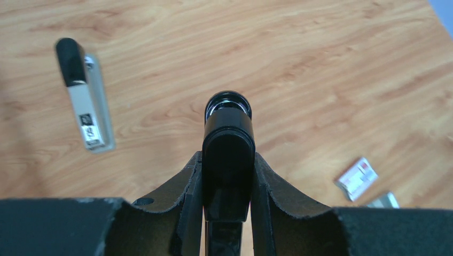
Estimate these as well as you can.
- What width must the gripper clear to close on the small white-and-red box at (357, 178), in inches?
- 1.7 inches
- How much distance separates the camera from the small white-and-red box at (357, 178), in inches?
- 14.8 inches
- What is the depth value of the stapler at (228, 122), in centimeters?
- 11.6 centimeters
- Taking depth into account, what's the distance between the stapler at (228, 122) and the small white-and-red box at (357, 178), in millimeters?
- 342 millimeters
